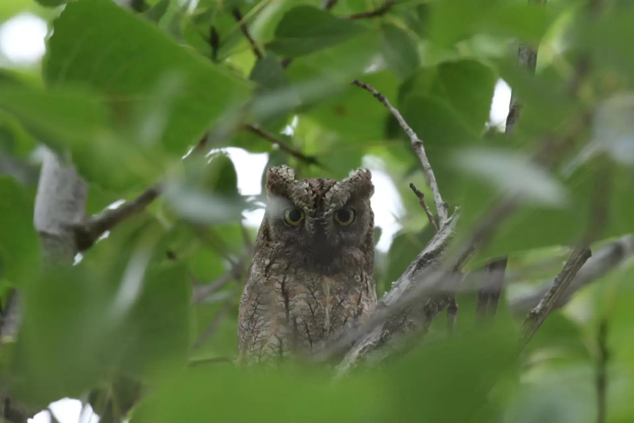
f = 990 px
The distance between the lens and the dry broken branch at pixel [416, 150] is 0.481 metres.
Comparing point [485, 209] with point [421, 316], the object at greater depth is point [421, 316].
Measured from the camera, point [308, 13] is 0.487 metres away.
From the viewpoint of this photo, point [65, 221] is 0.547 metres away.
In the real scene, point [485, 209] and the dry broken branch at pixel [416, 150] are separated by 0.196 metres, point to point.
In the real scene, point [308, 13] and point [65, 221] are separated by 0.179 metres, point to point.
